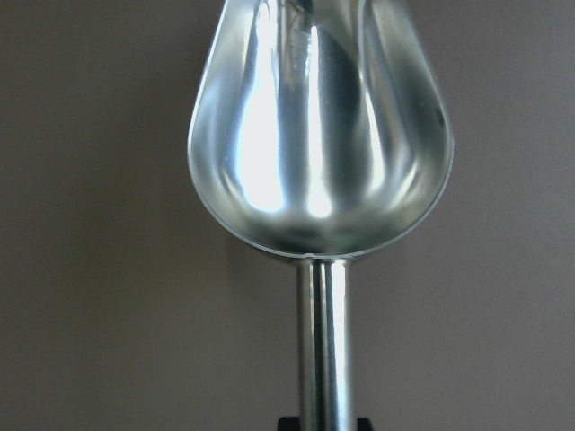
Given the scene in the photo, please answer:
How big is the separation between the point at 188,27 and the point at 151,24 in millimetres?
21

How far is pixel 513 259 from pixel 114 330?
225 millimetres

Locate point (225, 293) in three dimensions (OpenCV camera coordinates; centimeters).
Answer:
(-3.6, 4.4, 23.3)

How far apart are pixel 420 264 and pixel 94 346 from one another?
7.48 inches

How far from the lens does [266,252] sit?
0.125m

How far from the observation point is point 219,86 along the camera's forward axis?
147 millimetres

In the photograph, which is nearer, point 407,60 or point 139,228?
point 407,60

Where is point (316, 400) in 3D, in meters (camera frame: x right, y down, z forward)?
(0.007, 0.044, 0.097)

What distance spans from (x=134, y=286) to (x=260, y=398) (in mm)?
95

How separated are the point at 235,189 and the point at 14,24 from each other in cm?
20.4

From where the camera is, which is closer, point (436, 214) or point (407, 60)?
point (407, 60)

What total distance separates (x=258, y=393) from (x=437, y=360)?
10.1cm

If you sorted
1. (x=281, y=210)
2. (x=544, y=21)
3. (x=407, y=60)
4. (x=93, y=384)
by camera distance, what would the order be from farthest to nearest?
(x=93, y=384), (x=544, y=21), (x=407, y=60), (x=281, y=210)

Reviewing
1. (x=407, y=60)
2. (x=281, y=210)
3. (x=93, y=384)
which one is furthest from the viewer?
(x=93, y=384)

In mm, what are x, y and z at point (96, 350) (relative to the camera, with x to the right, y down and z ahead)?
(-111, 79, 240)

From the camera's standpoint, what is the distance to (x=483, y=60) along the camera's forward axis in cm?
22.2

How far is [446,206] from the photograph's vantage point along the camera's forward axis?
0.224 meters

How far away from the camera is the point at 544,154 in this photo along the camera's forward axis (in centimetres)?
22.0

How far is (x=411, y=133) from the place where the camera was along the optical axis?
5.84 inches

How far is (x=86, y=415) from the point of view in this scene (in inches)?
9.47

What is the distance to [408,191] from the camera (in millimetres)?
142

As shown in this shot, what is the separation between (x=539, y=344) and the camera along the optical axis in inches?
8.71

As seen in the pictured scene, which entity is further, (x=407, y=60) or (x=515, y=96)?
(x=515, y=96)
